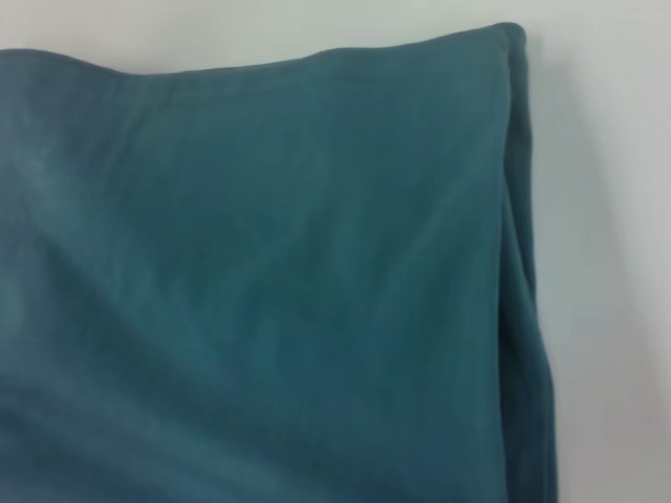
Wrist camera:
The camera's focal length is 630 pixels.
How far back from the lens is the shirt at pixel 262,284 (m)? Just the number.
0.279

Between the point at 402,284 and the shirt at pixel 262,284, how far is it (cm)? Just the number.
6.2

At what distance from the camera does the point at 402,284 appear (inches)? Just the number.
10.3

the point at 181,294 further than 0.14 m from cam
Yes.

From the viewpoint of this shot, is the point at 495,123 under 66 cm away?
Yes.

